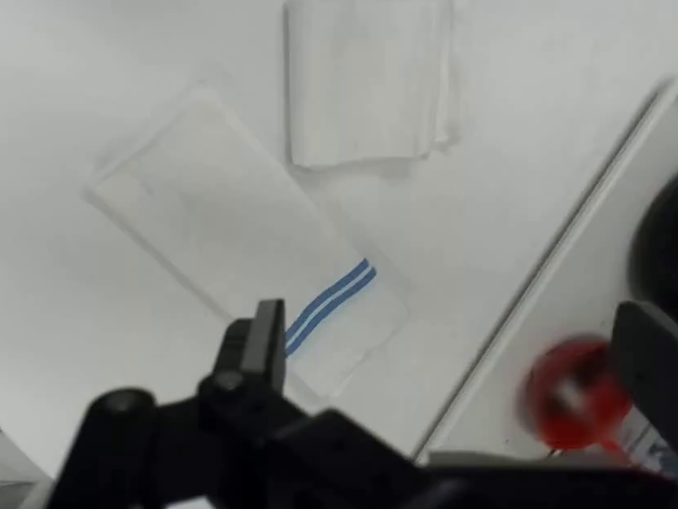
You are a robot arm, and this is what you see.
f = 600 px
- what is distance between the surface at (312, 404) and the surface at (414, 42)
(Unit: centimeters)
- Approximately 39.0 centimeters.
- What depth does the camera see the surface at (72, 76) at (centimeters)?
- Approximately 47.3 centimeters.
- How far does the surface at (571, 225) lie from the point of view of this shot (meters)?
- Approximately 0.697 meters.
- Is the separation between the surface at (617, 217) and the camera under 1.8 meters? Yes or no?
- Yes.
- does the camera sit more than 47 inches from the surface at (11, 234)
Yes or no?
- No.
